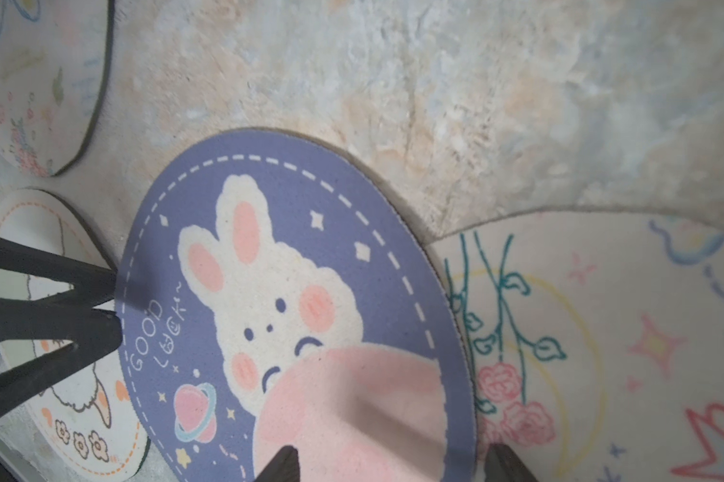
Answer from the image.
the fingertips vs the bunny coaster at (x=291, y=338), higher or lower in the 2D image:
Lower.
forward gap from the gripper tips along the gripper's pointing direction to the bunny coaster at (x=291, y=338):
0.037 m.
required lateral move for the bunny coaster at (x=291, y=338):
Left.
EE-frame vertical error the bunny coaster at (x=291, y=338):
Up: 0.011 m.
